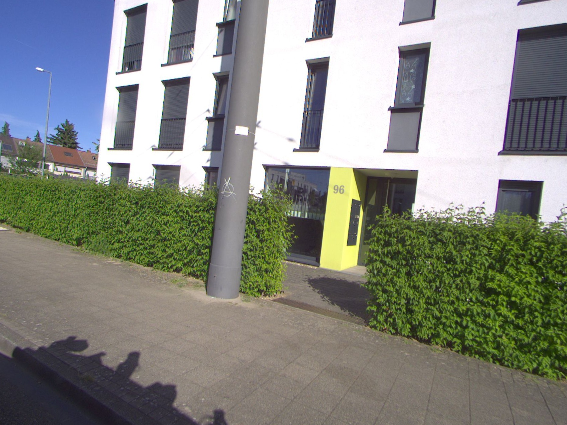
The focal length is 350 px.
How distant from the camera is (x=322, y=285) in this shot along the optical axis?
22.5 feet

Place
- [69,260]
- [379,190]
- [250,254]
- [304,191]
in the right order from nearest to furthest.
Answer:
[250,254], [69,260], [379,190], [304,191]

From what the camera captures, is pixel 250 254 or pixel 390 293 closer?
pixel 390 293

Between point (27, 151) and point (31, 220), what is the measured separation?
155ft

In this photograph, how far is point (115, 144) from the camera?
13472 millimetres

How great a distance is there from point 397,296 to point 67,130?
299 ft

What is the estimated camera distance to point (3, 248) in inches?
286

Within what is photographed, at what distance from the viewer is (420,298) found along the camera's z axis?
446cm

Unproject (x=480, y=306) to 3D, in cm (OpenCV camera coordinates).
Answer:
(230, 106, 421)

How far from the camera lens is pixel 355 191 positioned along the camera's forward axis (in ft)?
29.3

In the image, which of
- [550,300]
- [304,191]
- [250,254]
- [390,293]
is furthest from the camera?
[304,191]

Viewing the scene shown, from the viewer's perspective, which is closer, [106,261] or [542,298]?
[542,298]

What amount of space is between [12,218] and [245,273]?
29.1ft

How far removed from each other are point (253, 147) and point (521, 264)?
379cm

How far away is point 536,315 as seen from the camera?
3941mm

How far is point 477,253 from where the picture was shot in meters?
4.18

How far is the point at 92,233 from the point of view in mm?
7848

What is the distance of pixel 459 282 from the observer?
4258mm

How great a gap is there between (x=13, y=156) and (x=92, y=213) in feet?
195

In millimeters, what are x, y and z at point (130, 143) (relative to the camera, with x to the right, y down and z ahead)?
(-5823, -2528, 13070)

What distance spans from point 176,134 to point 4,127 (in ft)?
253

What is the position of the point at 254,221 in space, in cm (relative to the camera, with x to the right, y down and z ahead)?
(-49, 15, 584)

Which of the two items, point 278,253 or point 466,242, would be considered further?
point 278,253
